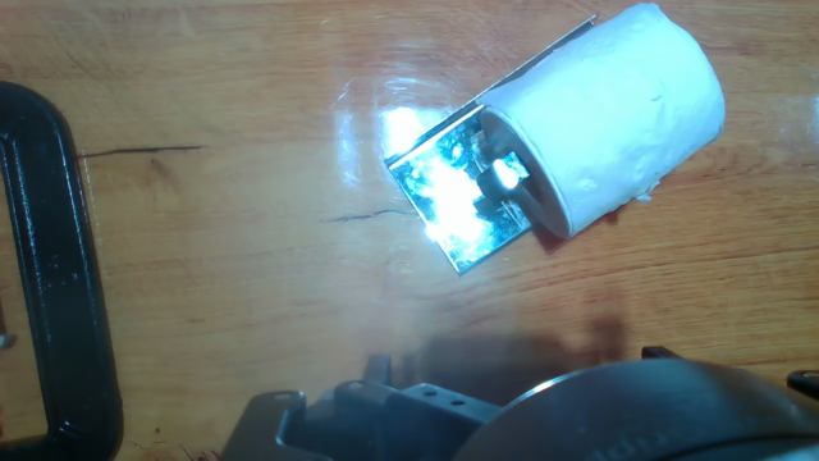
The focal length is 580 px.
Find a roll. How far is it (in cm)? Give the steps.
Pixel: (609, 113)
Edge pixels: (564, 45), (651, 188)
Size in the image = √((651 − 564)² + (188 − 45)²) = 167 px
Physical size ≈ 9.7 cm
Distance from the camera = focal length × physical size / size in the image = 580 × 9.7 / 167 = 33.7 cm
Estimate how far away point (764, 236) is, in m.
0.425
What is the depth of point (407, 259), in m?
0.427
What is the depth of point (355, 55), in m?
0.425
